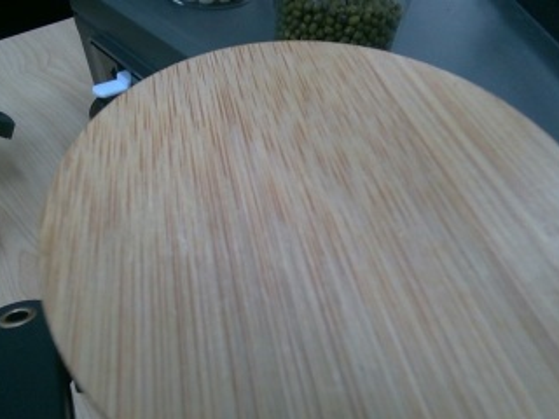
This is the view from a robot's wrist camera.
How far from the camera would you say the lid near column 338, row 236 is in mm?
63 millimetres.
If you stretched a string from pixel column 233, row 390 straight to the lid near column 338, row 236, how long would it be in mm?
28 millimetres.
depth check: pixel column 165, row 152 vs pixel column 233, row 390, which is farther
Pixel column 165, row 152.
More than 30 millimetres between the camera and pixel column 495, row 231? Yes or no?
Yes.
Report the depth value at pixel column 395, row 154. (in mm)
75 millimetres.
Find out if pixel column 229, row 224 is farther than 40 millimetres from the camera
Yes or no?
Yes.
